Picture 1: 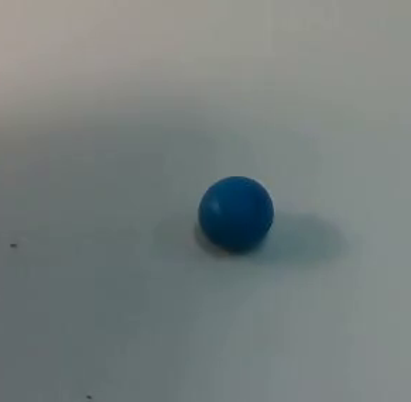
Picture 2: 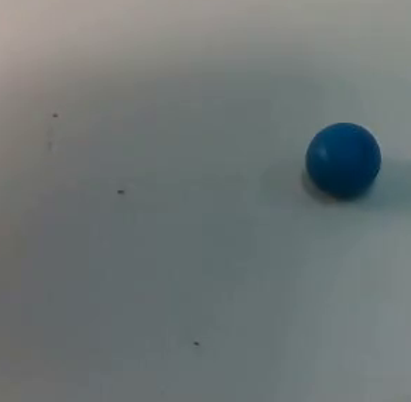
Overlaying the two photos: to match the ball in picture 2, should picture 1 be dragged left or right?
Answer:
right
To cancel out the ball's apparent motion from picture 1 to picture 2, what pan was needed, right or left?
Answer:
right
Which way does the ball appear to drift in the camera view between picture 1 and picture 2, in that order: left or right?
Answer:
right
